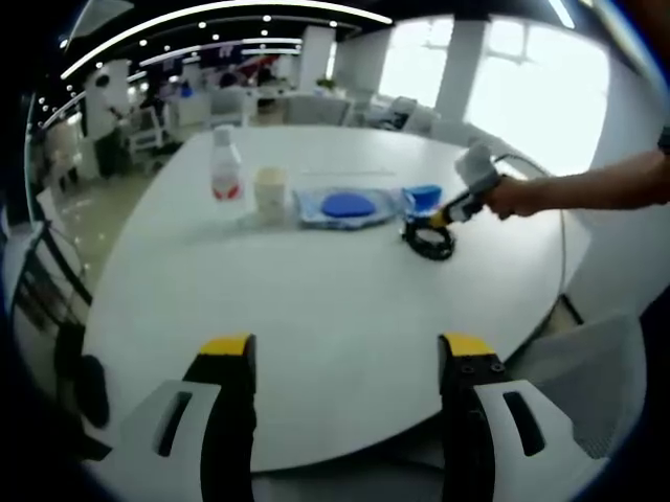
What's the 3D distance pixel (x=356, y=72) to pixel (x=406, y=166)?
Approximately 5.126 m.

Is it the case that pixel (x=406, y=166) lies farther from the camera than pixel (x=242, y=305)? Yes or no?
yes

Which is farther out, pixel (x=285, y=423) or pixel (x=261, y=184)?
I think pixel (x=261, y=184).

